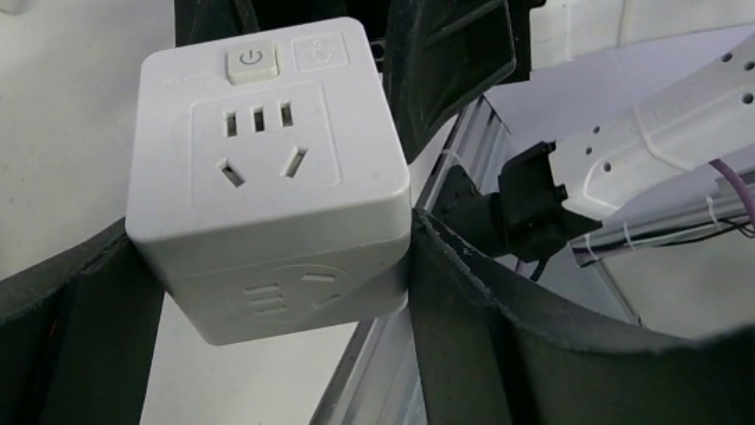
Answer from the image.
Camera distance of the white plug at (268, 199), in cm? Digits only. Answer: 10.9
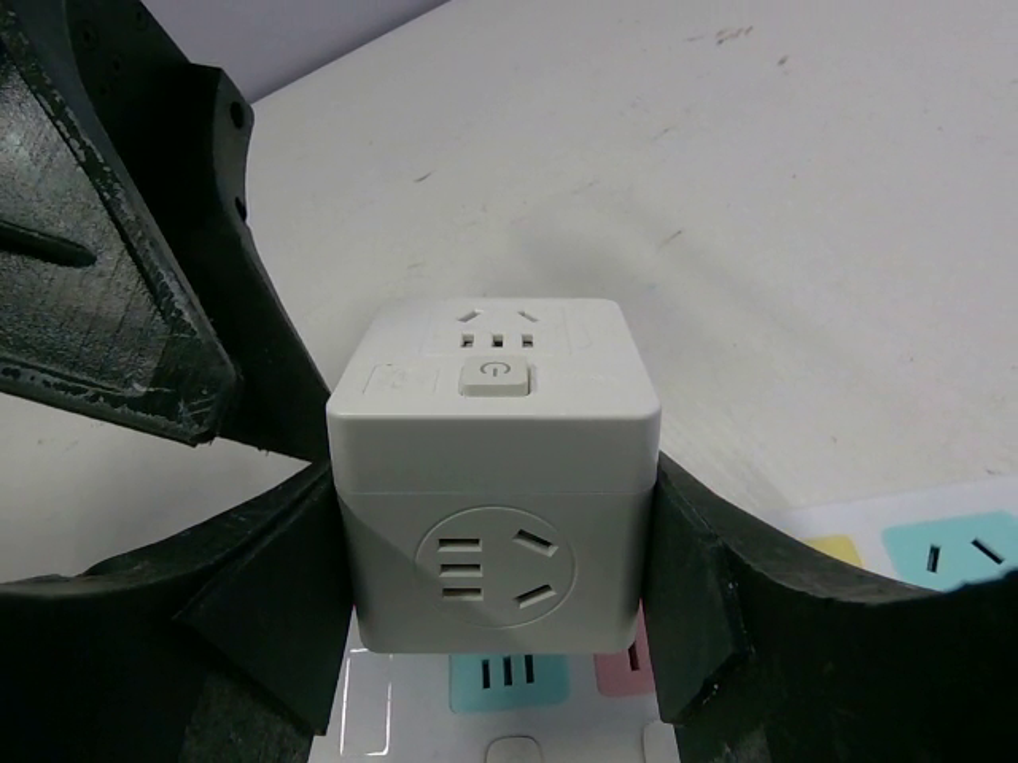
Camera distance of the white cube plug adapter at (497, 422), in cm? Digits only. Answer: 10.4
